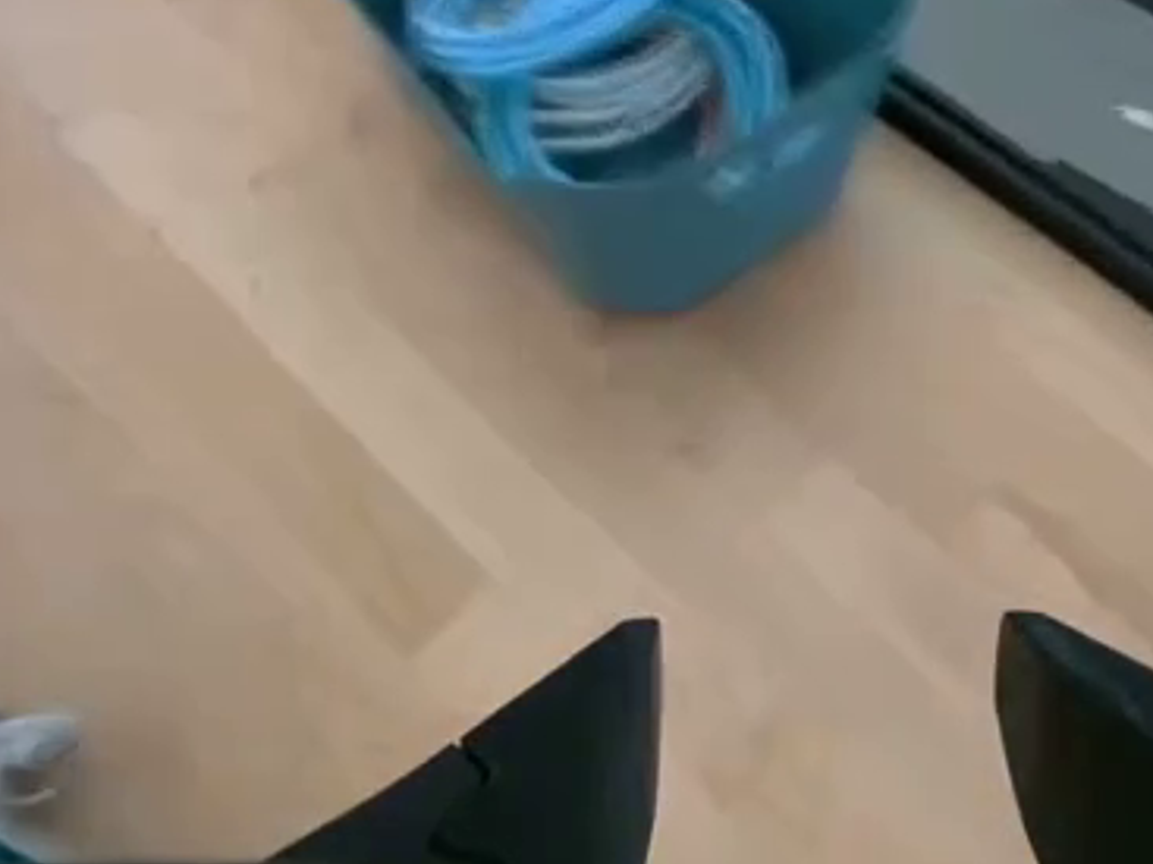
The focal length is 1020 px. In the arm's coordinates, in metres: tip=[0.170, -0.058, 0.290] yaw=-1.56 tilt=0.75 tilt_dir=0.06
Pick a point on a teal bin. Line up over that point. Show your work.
Teal bin: pixel (648, 240)
Spot straight below the gripper: (797, 830)
Gap right in the picture ≈ -0.056 m
Gap up in the picture ≈ 0.225 m
Picture right, in the arm's axes = (cos(yaw), sin(yaw)) = (cos(-1.56), sin(-1.56)) = (0.011, -1.000)
Picture up, in the arm's axes = (-sin(yaw), cos(yaw)) = (1.000, 0.011)
Move = gap right × picture right + gap up × picture up = -0.056 × (0.011, -1.000) + 0.225 × (1.000, 0.011) = (0.224, 0.058) m
Goal = tip + move = (0.170, -0.058) + (0.224, 0.058) = (0.394, 0.000) m
Length of the move = √(0.224² + 0.058²) = 0.231 m
Lined up before moving (within 0.02 m)? 0.231 ≥ 0.02, so no
